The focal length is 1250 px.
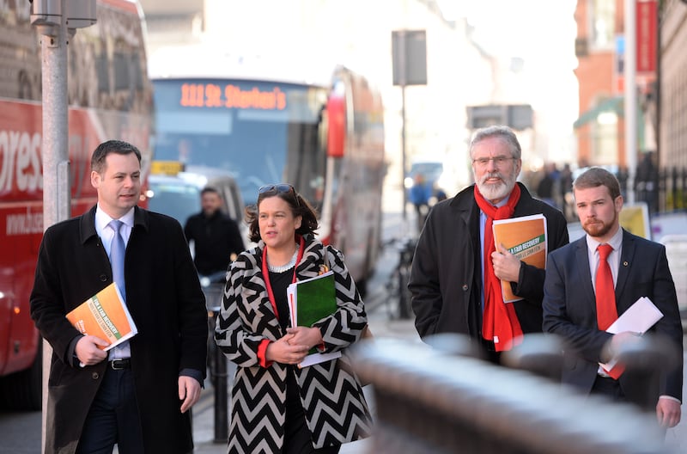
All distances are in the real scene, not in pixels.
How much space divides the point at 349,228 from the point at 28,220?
9.33 metres

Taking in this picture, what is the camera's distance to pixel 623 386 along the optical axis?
4.17m

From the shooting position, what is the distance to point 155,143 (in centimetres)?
1609

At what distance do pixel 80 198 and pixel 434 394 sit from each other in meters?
8.97

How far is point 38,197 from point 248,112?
7.17 meters

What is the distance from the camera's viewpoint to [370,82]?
22500mm

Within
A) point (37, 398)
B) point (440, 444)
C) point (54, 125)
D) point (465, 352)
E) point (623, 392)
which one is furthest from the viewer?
point (37, 398)

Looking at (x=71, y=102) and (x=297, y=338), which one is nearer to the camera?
(x=297, y=338)

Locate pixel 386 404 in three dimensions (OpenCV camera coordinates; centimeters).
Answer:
(6, 26, 182)

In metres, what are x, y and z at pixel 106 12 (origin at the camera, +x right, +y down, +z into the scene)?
(-2.18, -1.97, 11.46)

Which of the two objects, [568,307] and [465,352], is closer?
[465,352]

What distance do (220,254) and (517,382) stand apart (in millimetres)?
11503

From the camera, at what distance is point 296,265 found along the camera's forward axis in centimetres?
480

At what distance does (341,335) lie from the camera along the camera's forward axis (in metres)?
4.73

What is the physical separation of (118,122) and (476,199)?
6.86m

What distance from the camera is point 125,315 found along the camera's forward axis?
15.1ft

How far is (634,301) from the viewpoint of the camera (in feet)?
15.5

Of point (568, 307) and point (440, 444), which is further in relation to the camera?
point (568, 307)

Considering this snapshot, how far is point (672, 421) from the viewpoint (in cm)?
462

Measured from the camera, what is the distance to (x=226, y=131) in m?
16.2

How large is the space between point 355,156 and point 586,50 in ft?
203

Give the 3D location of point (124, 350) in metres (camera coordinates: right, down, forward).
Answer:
(-0.82, 0.46, 4.66)

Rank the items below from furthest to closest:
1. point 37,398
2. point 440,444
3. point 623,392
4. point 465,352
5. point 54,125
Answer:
point 37,398, point 54,125, point 623,392, point 465,352, point 440,444
